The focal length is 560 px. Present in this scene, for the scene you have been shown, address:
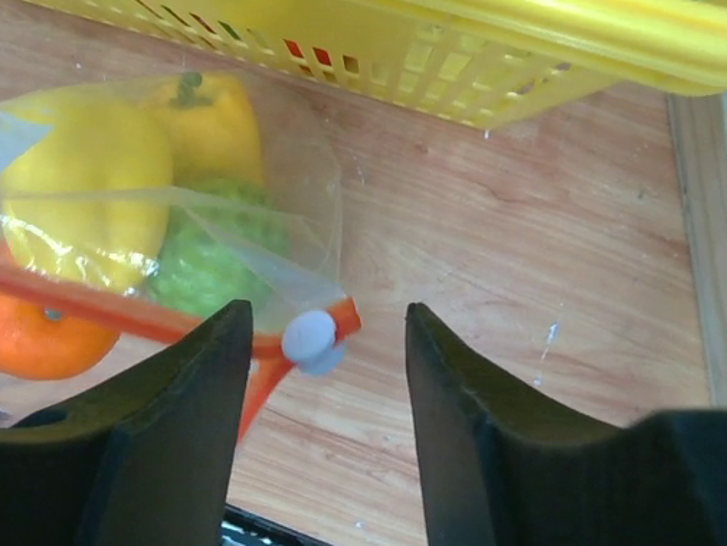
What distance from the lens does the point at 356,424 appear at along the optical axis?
367 millimetres

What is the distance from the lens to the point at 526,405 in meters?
0.08

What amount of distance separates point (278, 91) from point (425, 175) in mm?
111

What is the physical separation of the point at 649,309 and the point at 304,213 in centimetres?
22.9

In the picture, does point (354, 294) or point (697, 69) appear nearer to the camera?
point (697, 69)

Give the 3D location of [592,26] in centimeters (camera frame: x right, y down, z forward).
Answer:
(5.0, -5.4, 12.1)

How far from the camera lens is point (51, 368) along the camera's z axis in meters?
0.26

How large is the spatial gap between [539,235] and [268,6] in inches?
8.89

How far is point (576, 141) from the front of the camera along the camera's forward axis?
0.36 meters

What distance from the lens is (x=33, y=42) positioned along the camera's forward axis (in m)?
0.36

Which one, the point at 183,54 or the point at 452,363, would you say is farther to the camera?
the point at 183,54

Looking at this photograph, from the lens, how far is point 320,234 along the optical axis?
362 millimetres

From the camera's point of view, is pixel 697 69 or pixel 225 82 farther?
pixel 225 82

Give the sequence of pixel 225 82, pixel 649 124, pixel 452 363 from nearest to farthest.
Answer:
pixel 452 363 → pixel 225 82 → pixel 649 124

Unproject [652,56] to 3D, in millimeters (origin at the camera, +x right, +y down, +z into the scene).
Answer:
(65, -49, 124)

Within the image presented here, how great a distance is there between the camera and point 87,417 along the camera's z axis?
0.07 m

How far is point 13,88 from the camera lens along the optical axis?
1.200ft

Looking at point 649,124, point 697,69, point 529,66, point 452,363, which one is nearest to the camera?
point 452,363

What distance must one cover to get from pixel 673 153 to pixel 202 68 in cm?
31.0

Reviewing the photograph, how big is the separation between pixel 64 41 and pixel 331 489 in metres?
0.35

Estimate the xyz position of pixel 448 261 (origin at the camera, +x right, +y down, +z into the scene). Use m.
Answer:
(0.054, -0.008, 0.361)

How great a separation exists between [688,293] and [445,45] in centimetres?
25.8

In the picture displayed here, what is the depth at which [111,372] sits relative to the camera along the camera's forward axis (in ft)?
1.21
